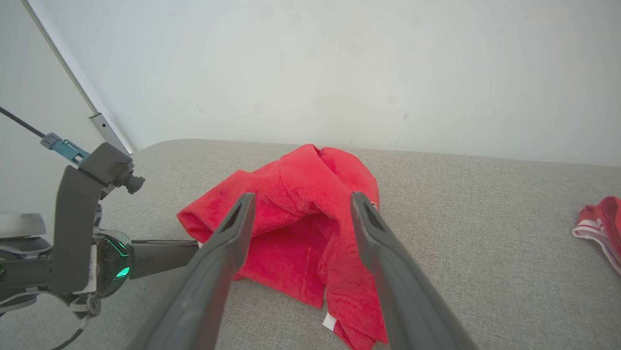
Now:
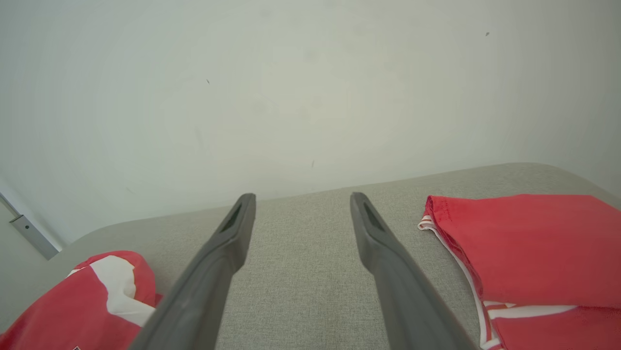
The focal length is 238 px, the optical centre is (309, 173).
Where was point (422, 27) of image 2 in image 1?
out of view
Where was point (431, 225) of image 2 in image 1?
[595, 235]
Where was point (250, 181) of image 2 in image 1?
[324, 122]
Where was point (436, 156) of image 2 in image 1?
[573, 140]
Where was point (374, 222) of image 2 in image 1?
on the gripper
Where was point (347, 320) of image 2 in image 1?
[474, 331]
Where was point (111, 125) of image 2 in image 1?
[189, 31]
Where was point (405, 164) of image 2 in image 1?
[526, 141]
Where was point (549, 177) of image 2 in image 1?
out of view
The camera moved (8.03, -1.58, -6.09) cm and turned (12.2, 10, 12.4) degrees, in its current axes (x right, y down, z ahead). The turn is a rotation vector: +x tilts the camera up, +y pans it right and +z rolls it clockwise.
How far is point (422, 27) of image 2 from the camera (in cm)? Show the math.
Match in image 1: out of view, so can't triangulate
Depth by eye ≈ 42.1 cm
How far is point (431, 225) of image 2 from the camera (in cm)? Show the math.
Match in image 1: (595, 235)
Lens distortion: too large to triangulate
Depth by eye ≈ 28.9 cm
